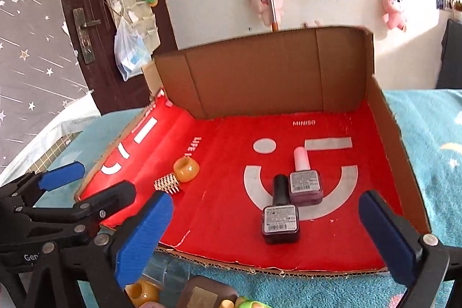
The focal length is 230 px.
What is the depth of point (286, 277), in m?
0.17
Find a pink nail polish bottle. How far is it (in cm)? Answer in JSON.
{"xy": [306, 191], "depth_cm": 21.5}
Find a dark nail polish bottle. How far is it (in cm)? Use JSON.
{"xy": [281, 216], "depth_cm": 19.6}
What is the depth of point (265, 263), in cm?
17.6
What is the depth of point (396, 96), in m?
0.37
